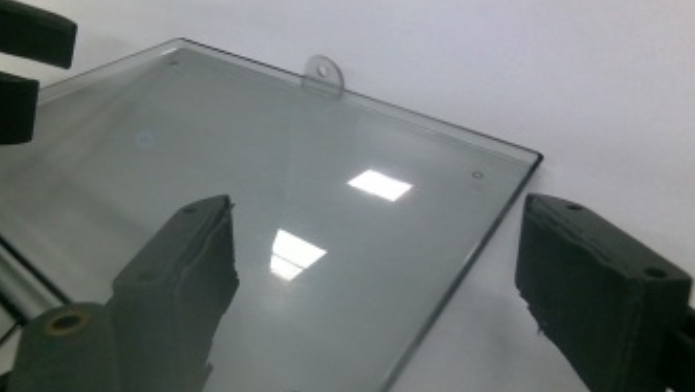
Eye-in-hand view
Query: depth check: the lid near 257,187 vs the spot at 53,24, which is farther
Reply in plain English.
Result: The spot at 53,24, I'd say.
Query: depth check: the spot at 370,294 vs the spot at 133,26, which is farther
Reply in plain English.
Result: The spot at 133,26, I'd say.
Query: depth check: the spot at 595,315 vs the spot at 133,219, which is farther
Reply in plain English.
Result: The spot at 133,219, I'd say.
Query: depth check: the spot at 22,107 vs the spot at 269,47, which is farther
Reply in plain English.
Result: The spot at 269,47, I'd say.
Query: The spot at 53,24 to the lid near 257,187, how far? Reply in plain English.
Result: Estimated: 0.131 m.
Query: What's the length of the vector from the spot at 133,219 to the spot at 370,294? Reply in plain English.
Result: Best guess: 0.095 m.
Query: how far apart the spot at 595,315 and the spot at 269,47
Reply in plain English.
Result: Around 0.189 m, point to point.
